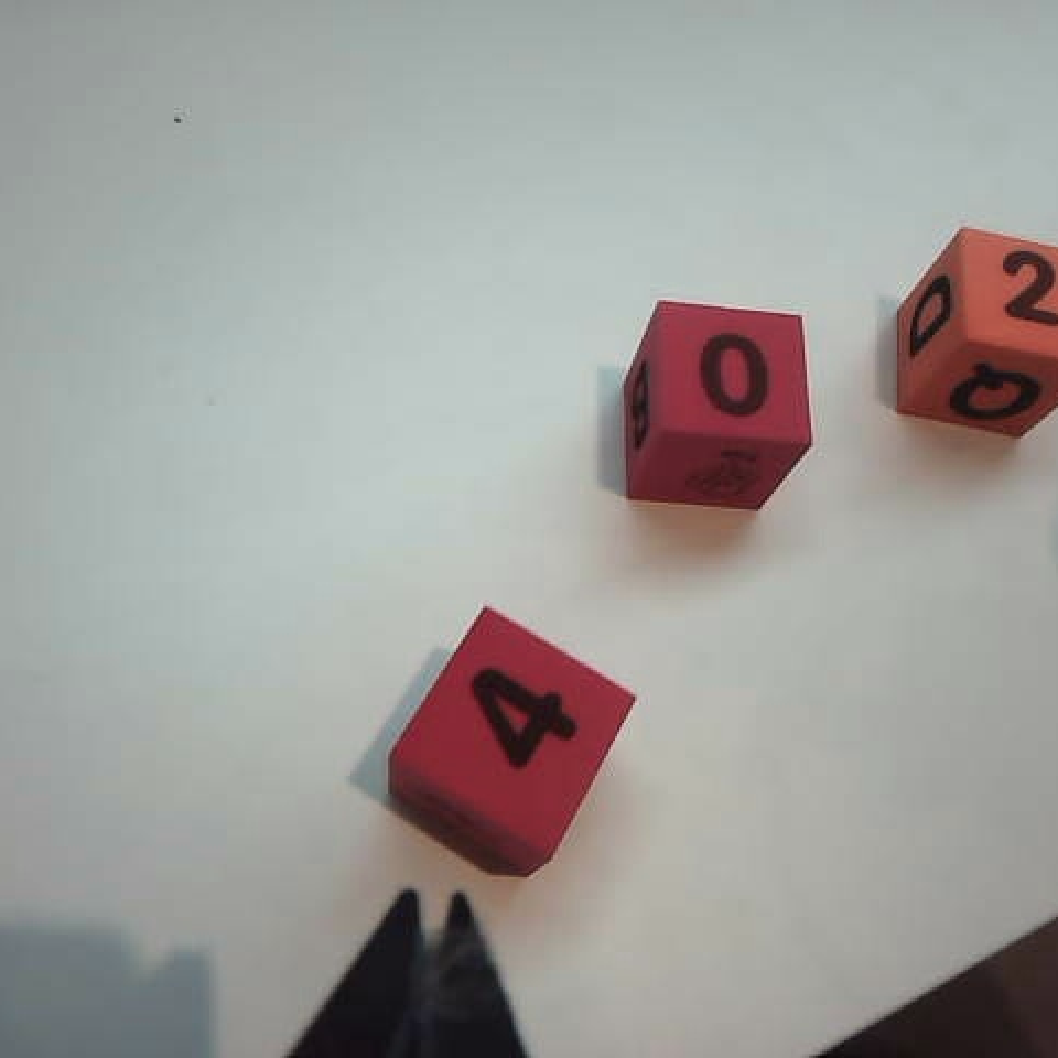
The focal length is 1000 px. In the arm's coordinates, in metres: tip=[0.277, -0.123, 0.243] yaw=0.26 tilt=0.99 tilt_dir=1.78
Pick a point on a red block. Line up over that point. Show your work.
Red block: pixel (497, 759)
Spot straight below the gripper: (428, 1018)
Error right in the image ≈ 0.014 m
Error up in the image ≈ 0.060 m
Image right, in the arm's axes = (cos(yaw), sin(yaw)) = (cos(0.26), sin(0.26)) = (0.966, 0.257)
Image up, in the arm's axes = (-sin(yaw), cos(yaw)) = (-0.257, 0.966)
Move = error right · image right + error up · image up = 0.014 · (0.966, 0.257) + 0.060 · (-0.257, 0.966) = (-0.002, 0.062) m
New position = tip + move = (0.277, -0.123) + (-0.002, 0.062) = (0.275, -0.061) m
Length of the move = √((-0.002)² + 0.062²) = 0.062 m
Lined up before moving (within 0.02 m)? 0.062 ≥ 0.02, so no
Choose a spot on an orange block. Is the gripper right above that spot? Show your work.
Orange block: pixel (997, 329)
Spot straight below the gripper: (428, 1018)
Error right in the image ≈ 0.184 m
Error up in the image ≈ 0.219 m
Image right, in the arm's axes = (cos(yaw), sin(yaw)) = (cos(0.26), sin(0.26)) = (0.966, 0.257)
Image up, in the arm's axes = (-sin(yaw), cos(yaw)) = (-0.257, 0.966)
Move = error right · image right + error up · image up = 0.184 · (0.966, 0.257) + 0.219 · (-0.257, 0.966) = (0.121, 0.259) m
New position = tip + move = (0.277, -0.123) + (0.121, 0.259) = (0.398, 0.136) m
Length of the move = √(0.121² + 0.259²) = 0.286 m
Lined up (within 0.02 m)? 0.286 ≥ 0.02, so no
